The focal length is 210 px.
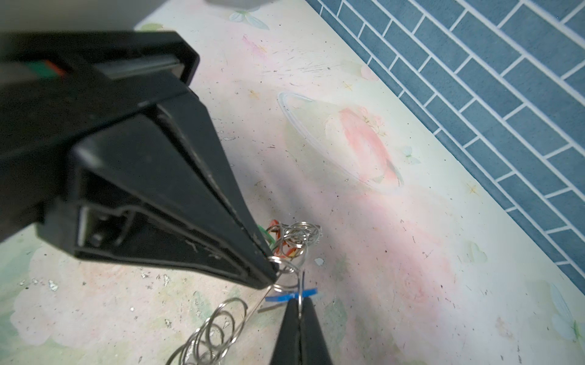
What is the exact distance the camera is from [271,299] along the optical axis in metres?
0.229

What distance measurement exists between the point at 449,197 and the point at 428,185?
4.6 centimetres

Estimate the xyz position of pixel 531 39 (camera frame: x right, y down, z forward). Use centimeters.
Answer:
(37.5, -23.0, 33.2)

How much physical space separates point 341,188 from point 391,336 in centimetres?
19.1

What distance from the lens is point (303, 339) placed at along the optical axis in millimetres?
65

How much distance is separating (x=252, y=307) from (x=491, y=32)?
561 millimetres

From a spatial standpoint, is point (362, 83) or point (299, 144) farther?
point (362, 83)

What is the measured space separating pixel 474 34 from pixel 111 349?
66.2cm

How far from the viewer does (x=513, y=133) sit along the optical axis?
1.274 ft

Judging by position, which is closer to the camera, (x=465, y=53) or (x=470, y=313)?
(x=470, y=313)

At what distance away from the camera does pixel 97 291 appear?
195 mm

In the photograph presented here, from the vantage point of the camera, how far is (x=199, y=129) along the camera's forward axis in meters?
0.071

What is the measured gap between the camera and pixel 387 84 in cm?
53.9

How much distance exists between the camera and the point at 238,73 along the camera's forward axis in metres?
0.379

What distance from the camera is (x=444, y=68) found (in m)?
0.434

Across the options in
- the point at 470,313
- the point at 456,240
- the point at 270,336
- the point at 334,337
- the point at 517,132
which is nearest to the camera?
the point at 270,336

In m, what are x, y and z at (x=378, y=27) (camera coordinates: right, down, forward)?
(0.198, -0.374, 0.504)

